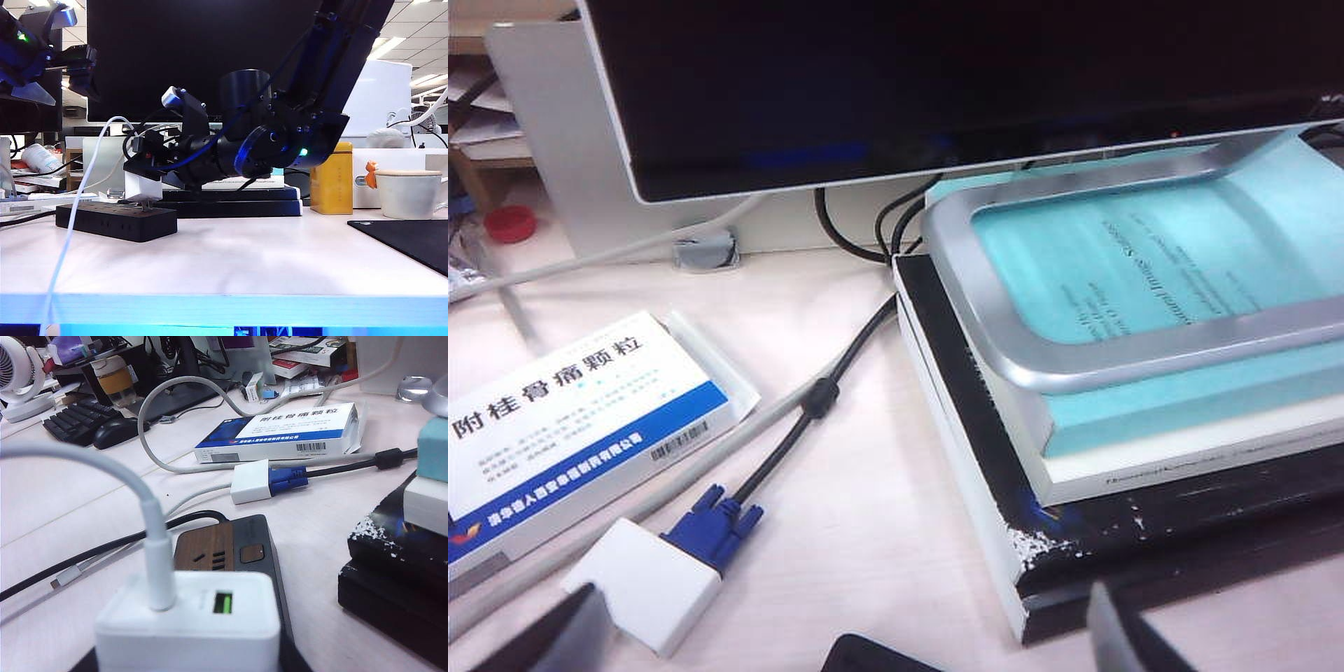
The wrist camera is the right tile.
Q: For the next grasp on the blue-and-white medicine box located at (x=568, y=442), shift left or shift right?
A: left
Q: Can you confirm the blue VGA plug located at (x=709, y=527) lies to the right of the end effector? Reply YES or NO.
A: NO
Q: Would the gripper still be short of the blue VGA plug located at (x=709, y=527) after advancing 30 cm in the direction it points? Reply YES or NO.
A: NO
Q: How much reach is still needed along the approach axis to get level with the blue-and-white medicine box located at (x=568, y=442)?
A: about 19.6 cm
